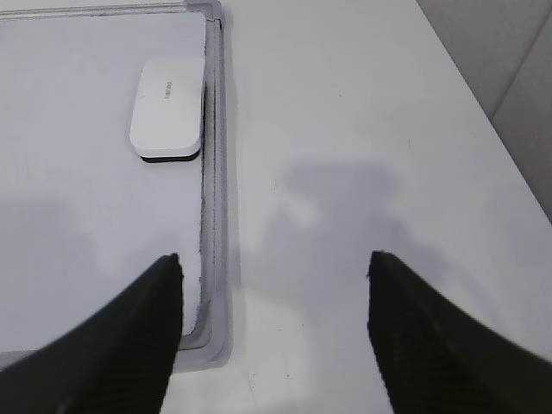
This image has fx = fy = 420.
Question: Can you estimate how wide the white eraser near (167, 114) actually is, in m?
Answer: 0.062m

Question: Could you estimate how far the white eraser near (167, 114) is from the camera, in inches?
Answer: 15.0in

